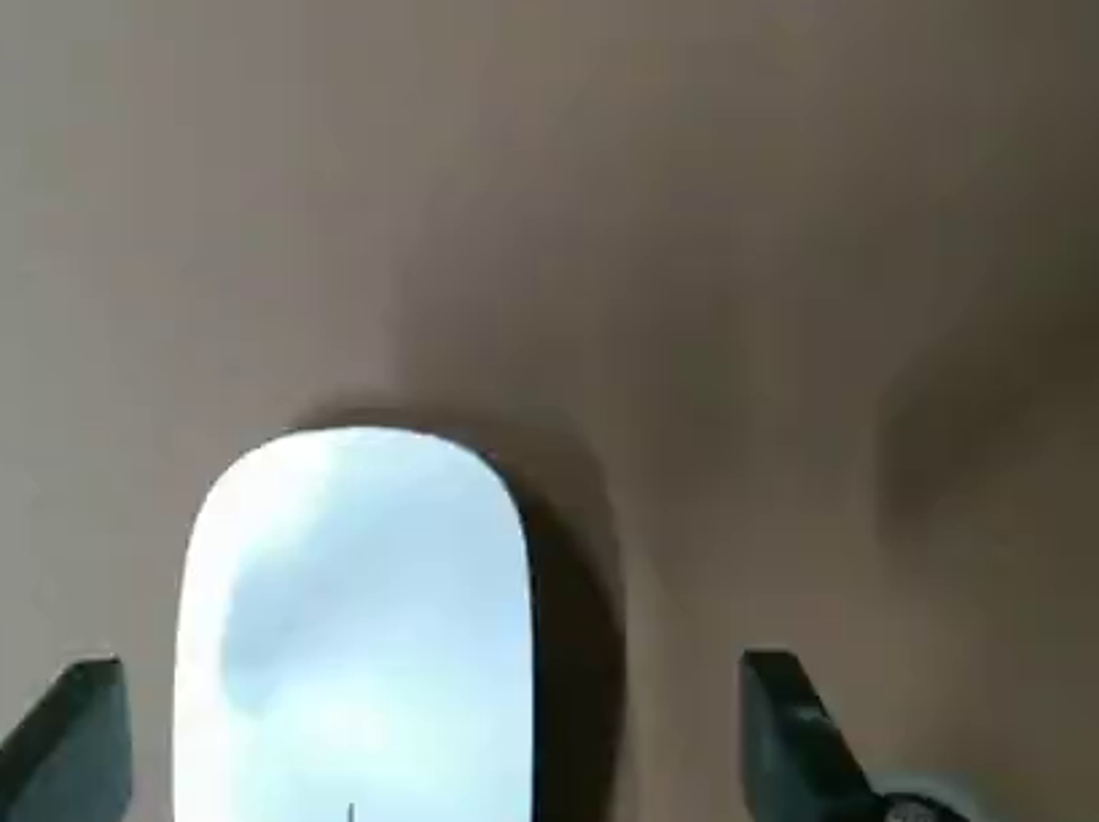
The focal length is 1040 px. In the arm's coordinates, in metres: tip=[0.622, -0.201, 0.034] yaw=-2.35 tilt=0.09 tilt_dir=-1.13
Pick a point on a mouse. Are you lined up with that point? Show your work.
Mouse: at (356, 662)
Going straight down, the gripper lands at: (445, 645)
Error right in the picture ≈ -0.014 m
Error up in the picture ≈ -0.001 m
Picture right, in the arm's axes = (cos(yaw), sin(yaw)) = (cos(-2.35), sin(-2.35)) = (-0.703, -0.711)
Picture up, in the arm's axes = (-sin(yaw), cos(yaw)) = (0.711, -0.703)
Move = error right · picture right + error up · picture up = -0.014 · (-0.703, -0.711) + (-0.001) · (0.711, -0.703) = (0.009, 0.011) m
New position = tip + move = (0.622, -0.201) + (0.009, 0.011) = (0.631, -0.190) m
Distance to move = √(0.009² + 0.011²) = 0.014 m
Lined up (within 0.02 m)? 0.014 < 0.02, so yes
